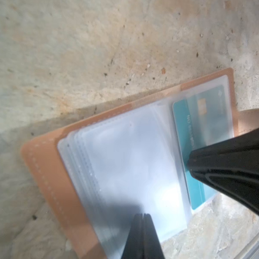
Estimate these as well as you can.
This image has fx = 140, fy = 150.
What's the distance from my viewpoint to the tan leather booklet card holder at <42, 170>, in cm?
Approx. 7.4 centimeters.

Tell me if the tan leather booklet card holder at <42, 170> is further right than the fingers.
No.

